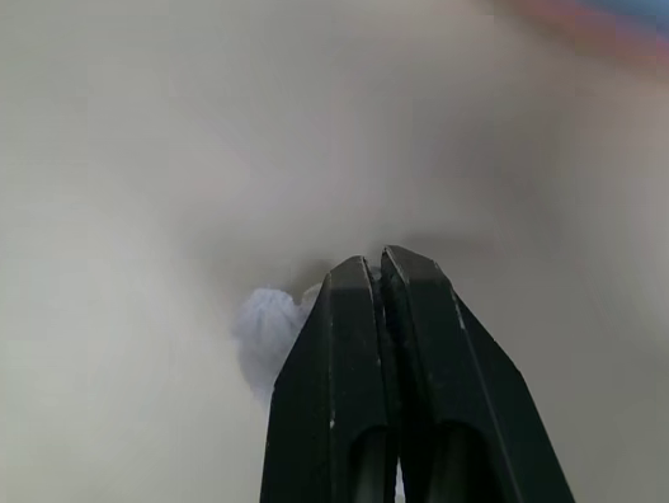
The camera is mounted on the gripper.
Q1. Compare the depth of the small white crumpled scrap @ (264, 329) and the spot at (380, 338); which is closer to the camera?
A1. the spot at (380, 338)

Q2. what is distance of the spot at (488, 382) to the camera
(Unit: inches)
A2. ~2.5 inches

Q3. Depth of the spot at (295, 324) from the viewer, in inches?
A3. ~4.4 inches

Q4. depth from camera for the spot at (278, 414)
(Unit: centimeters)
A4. ~6.2 centimeters

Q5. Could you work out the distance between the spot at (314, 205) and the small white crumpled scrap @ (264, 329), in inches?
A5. ~1.3 inches

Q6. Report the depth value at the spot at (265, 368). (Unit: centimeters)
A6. ~11.3 centimeters

